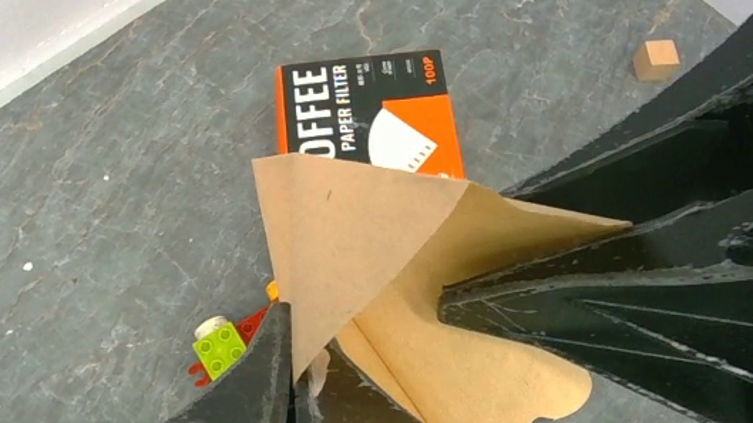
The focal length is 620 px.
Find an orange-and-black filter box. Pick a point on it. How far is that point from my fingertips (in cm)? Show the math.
Where the fingertips would meet: at (294, 317), depth ≈ 14.9 cm
Orange-and-black filter box: at (362, 106), depth ≈ 48.3 cm
Ahead = object depth - fingertip depth = 48.3 - 14.9 = 33.4 cm
Right of the fingertips ≈ 4.8 cm
Down from the fingertips ≈ -12.3 cm
Total distance = √(ahead² + right² + down²) = √(33.4² + 4.8² + (-12.3)²) = 35.9 cm
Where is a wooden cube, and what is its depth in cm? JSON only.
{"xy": [655, 60], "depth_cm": 53.1}
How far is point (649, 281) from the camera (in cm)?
12.3
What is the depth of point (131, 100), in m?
0.557
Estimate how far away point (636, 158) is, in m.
0.139
